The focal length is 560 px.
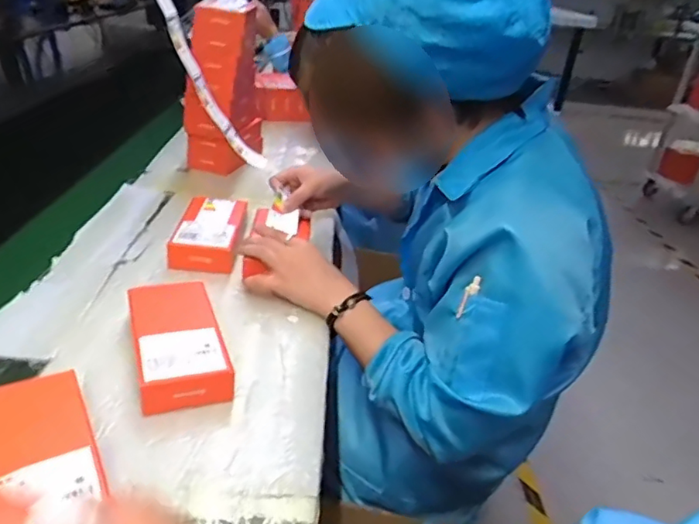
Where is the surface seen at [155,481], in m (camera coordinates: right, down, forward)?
(-0.175, 0.199, 0.503)

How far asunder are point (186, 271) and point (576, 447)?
1.850 m

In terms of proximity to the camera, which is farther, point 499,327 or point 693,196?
point 693,196

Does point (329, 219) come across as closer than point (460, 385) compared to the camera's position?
No

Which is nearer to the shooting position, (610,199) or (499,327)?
(499,327)

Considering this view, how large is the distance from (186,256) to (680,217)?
235.0 centimetres

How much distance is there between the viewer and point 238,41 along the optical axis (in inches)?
41.79

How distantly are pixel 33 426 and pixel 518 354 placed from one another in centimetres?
46.1

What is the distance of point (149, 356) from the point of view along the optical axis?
0.590 meters

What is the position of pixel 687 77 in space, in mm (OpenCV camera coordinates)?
(1336, -730, 2221)

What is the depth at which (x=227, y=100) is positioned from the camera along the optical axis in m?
1.121

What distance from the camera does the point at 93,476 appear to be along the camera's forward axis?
447 mm

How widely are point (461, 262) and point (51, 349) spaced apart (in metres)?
0.485

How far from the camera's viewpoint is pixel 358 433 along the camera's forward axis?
0.827m

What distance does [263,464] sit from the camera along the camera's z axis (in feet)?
1.778

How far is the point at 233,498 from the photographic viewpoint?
49.8 cm

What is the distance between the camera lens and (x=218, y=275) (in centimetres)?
83.8

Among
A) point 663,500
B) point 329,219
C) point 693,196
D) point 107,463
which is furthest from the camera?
point 693,196

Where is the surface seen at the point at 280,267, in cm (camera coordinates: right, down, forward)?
(-9.7, 0.8, 79.0)

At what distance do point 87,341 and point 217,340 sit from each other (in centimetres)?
17.3

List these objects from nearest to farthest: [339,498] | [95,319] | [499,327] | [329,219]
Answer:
[499,327]
[95,319]
[339,498]
[329,219]

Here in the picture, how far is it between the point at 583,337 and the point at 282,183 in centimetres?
74.5

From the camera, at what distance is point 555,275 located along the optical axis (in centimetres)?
56.1
